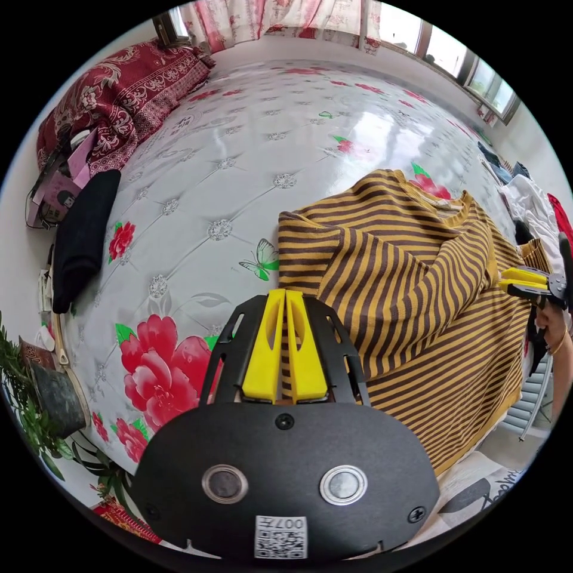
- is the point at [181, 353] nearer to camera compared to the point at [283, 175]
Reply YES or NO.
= YES
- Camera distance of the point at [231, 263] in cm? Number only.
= 17.7
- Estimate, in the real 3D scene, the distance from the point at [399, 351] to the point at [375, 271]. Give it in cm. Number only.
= 8.8
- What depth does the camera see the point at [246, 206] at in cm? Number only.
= 19.1
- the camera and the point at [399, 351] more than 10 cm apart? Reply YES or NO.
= YES
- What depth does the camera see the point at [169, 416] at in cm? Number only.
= 14.4
